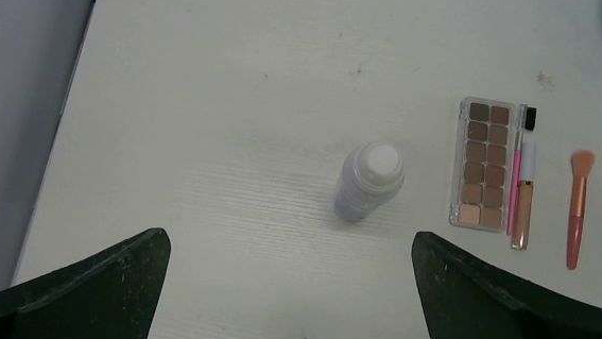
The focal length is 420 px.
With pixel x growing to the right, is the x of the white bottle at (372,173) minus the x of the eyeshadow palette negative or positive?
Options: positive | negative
negative

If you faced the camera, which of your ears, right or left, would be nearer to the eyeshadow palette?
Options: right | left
left

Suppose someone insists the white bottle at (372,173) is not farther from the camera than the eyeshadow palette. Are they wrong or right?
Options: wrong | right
right

